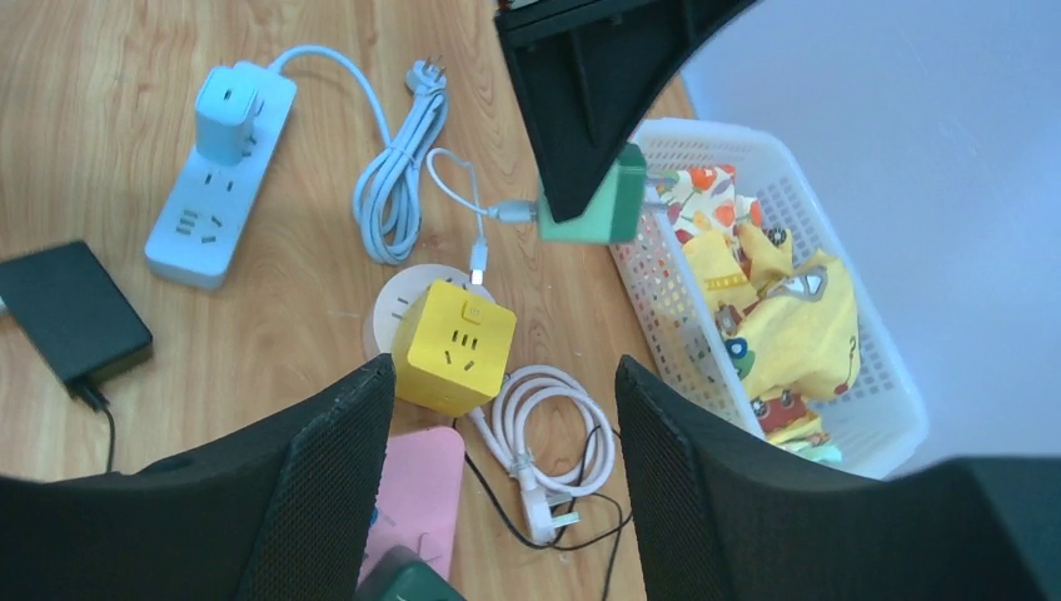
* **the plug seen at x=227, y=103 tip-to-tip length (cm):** 5.8
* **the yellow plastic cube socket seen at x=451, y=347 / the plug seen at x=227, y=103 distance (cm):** 20.1
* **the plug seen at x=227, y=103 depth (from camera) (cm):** 32.4
